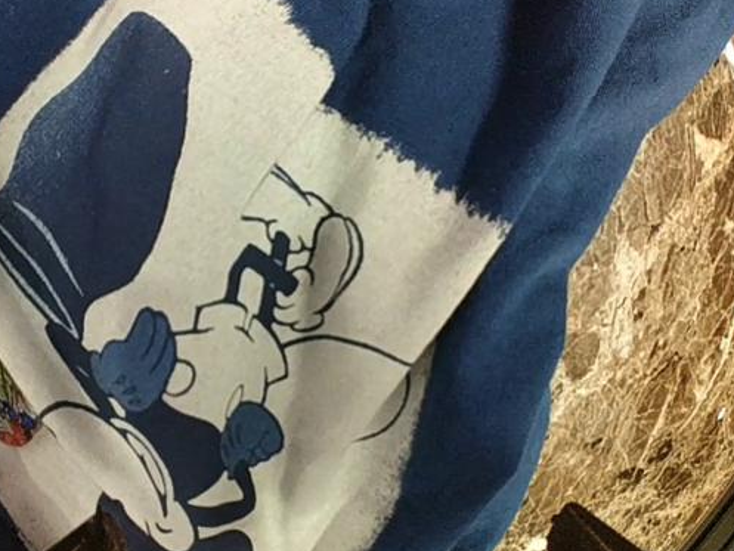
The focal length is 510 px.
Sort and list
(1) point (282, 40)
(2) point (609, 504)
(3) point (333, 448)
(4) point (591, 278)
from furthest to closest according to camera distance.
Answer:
1. (2) point (609, 504)
2. (4) point (591, 278)
3. (3) point (333, 448)
4. (1) point (282, 40)

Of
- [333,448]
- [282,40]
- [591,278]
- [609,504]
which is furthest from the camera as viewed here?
[609,504]

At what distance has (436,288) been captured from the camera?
11.0cm

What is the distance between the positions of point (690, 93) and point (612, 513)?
6.21 inches

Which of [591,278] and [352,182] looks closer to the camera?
[352,182]

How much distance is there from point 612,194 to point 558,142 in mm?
30

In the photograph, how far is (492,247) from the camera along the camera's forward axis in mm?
108

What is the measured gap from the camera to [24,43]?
104 millimetres

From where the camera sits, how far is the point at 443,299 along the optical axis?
10.9cm

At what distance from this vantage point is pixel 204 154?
9.7cm

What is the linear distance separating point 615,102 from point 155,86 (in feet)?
0.369

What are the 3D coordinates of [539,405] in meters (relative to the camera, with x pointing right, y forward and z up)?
(0.042, 0.117, -0.031)

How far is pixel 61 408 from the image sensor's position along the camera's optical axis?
104 mm

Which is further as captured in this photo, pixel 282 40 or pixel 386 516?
pixel 386 516

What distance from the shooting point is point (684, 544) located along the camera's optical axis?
0.186m

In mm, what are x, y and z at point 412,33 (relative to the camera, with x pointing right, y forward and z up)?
(11, 109, 56)

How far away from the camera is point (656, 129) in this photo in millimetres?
141

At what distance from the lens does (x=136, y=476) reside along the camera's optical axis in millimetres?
109

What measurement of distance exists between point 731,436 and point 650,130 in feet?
0.455

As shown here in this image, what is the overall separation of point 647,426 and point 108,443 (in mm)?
178

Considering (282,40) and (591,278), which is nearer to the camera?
(282,40)

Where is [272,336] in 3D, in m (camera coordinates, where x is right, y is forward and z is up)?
(-0.022, 0.115, -0.014)

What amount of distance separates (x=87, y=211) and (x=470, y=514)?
11.5 cm
